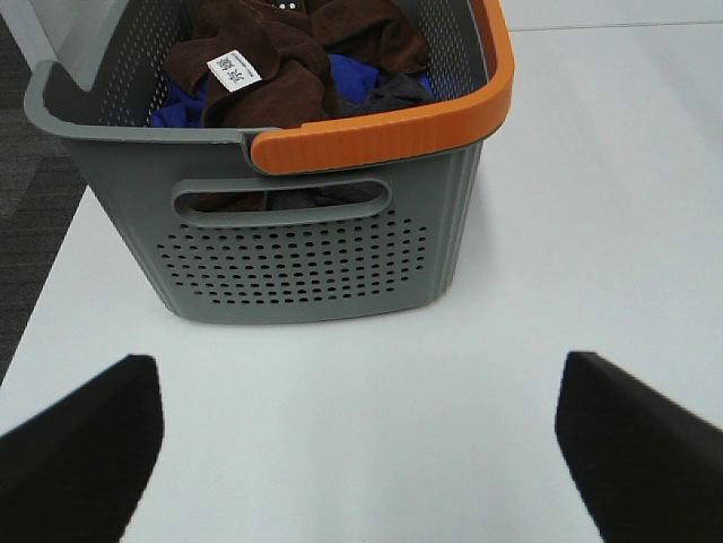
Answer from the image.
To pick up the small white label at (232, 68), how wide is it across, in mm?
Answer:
27
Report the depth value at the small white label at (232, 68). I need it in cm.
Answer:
41.4
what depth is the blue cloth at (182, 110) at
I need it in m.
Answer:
0.468
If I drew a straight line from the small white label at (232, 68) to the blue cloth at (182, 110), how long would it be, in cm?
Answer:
7.8
